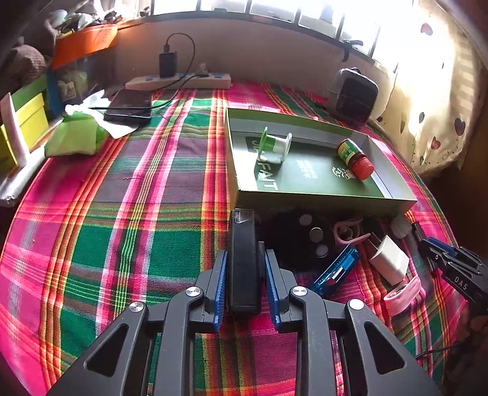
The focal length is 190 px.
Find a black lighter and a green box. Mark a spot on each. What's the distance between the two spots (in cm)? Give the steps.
Black lighter: pixel (243, 261), depth ~ 10.7 cm
Green box: pixel (320, 195), depth ~ 13.5 cm
Gap in the image plane ~ 7.2 cm
Depth gap = 13.5 - 10.7 = 2.8 cm
Straight-line distance = sqrt(gap in the image plane**2 + depth gap**2) = sqrt(7.2**2 + 2.8**2) = 7.7 cm
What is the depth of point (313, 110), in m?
0.381
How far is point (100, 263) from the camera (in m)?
0.109
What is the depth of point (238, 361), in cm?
8.7
